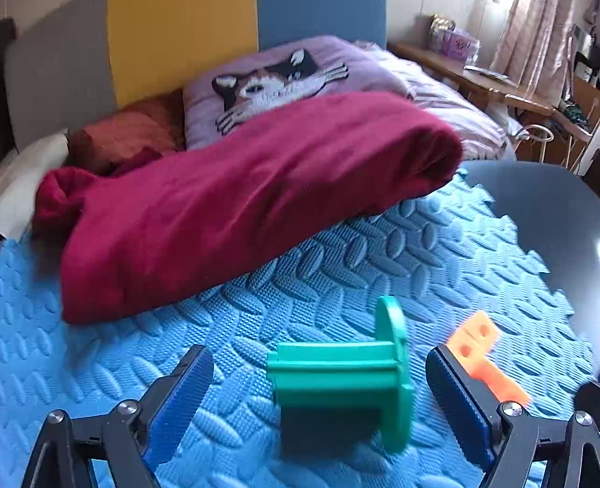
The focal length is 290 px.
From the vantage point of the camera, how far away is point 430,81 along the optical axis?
0.440 m

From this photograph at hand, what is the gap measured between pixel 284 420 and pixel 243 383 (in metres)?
0.028

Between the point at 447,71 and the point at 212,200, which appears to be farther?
the point at 447,71

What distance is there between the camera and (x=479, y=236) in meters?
0.208

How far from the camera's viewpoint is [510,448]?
43 millimetres

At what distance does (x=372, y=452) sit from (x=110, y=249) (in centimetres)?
18.0

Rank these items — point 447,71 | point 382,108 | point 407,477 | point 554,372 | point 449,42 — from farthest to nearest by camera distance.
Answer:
point 449,42 → point 447,71 → point 382,108 → point 554,372 → point 407,477

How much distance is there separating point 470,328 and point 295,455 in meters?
0.112

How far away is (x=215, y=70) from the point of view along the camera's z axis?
0.538m

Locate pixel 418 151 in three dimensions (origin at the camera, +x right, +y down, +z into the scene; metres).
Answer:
(0.076, -0.062, 0.169)

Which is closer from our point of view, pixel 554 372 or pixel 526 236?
pixel 554 372

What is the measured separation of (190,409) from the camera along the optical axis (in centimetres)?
8.7

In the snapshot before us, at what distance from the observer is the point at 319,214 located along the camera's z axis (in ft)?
0.580

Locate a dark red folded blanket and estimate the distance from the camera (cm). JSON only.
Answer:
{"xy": [247, 193], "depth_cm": 17.2}

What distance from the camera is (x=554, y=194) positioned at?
29.1cm

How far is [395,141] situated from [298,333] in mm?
130

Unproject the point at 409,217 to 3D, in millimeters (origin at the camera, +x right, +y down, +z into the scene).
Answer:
(87, -22, 216)

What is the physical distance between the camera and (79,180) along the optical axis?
0.691ft

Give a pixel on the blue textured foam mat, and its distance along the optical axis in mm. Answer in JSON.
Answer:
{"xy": [275, 295], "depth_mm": 167}

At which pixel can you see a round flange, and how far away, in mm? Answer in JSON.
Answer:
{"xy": [345, 377], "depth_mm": 103}
